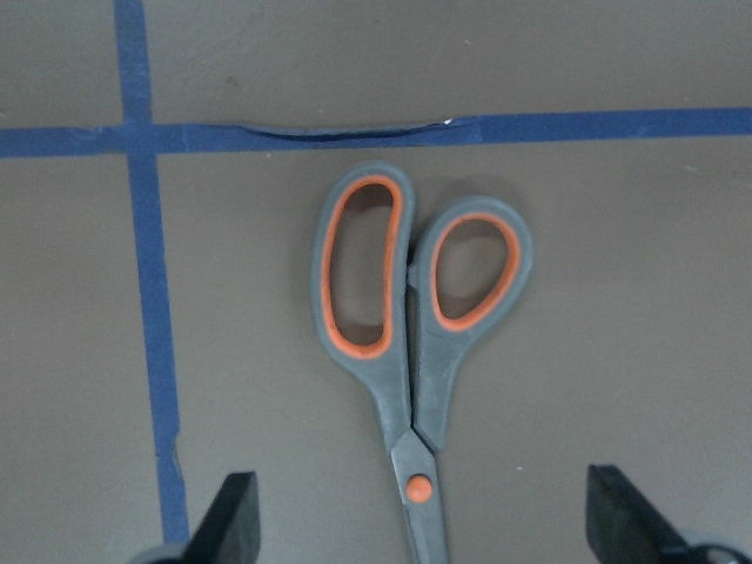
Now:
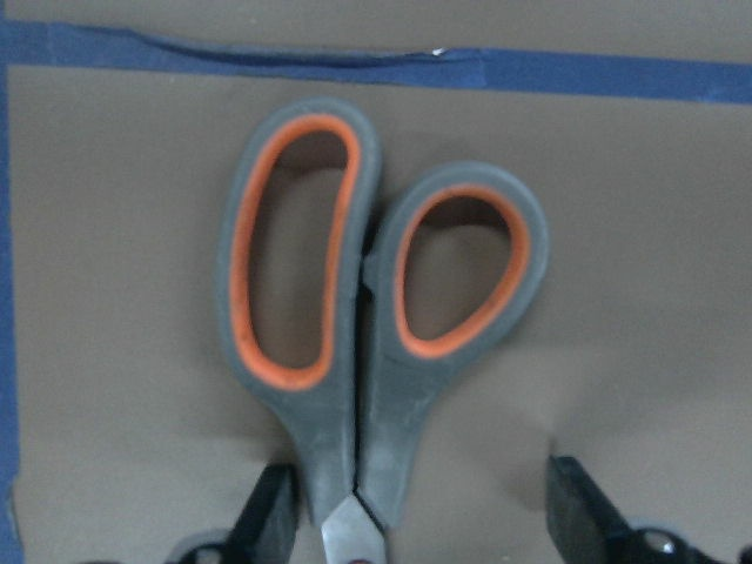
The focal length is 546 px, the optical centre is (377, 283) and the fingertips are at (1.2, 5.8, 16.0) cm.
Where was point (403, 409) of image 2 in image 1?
[442, 367]
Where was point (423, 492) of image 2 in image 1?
[459, 424]
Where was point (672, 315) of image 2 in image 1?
[624, 289]
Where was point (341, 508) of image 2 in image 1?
[403, 438]
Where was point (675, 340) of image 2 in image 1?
[627, 306]
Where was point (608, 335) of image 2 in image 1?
[579, 307]
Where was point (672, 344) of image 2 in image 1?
[626, 309]
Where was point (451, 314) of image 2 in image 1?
[470, 299]
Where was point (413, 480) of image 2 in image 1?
[452, 416]
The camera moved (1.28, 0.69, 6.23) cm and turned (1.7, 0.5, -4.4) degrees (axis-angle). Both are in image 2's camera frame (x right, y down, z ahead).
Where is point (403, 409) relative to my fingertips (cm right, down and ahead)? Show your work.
In image 1: (442, 367)
Lens distortion: small
Without the rotation = (442, 367) rotated by (-1.7, -0.5, 4.4) degrees = (430, 388)
Shift in x = 430 - 403 = 27 px
Pixels from centre = 430 - 377 = 53 px
Depth = (focal length * move right - pixels from centre * move ahead) / shift = (546 * 1.28 - 53 * 6.23) / 27 = (698.88 - 330.19) / 27 = 368.69 / 27 = 13.7 cm
Right of the camera = (x - centre x) * depth / focal length = (403 - 377) * 13.7 / 546 = 0.7 cm
Down from the camera = (y - centre y) * depth / focal length = (409 - 283) * 13.7 / 546 = 3.2 cm
From the fingertips = (right, down, depth) - fingertips = (0.7, 3.2, 13.7) - (1.2, 5.8, 16.0) = (-0.5, -2.6, -2.3) cm
Between the fingers? no
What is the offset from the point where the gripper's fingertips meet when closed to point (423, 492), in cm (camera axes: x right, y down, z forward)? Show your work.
In image 1: (459, 424)
Lens distortion: small
Without the rotation = (459, 424) rotated by (-1.7, -0.5, 4.4) degrees = (443, 447)
Shift in y = 447 - 492 = -45 px
Pixels from centre = 447 - 283 = 164 px
Depth = (focal length * move down - pixels from centre * move ahead) / shift = (546 * 0.69 - 164 * 6.23) / (-45) = (376.74 - 1021.72) / (-45) = -644.98 / (-45) = 14.3 cm
Right of the camera = (x - centre x) * depth / focal length = (423 - 377) * 14.3 / 546 = 1.2 cm
Down from the camera = (y - centre y) * depth / focal length = (492 - 283) * 14.3 / 546 = 5.5 cm
From the fingertips = (right, down, depth) - fingertips = (1.2, 5.5, 14.3) - (1.2, 5.8, 16.0) = (0.0, -0.3, -1.7) cm
Between the fingers? yes
